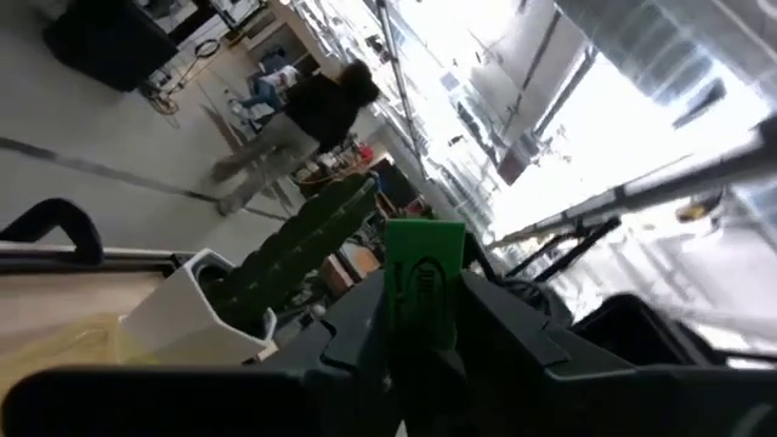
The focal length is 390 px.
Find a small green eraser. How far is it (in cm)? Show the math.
Position in the image: (423, 282)
Edge pixels: (416, 345), (426, 219)
Apparent span = sqrt((426 - 416)**2 + (345 - 219)**2) = 126 px
Actual span ~ 3.3 cm
Distance = focal length * actual span / apparent span = 390 * 3.3 / 126 = 10.2 cm
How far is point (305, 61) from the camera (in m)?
5.743
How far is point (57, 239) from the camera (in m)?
0.479
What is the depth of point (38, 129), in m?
1.985
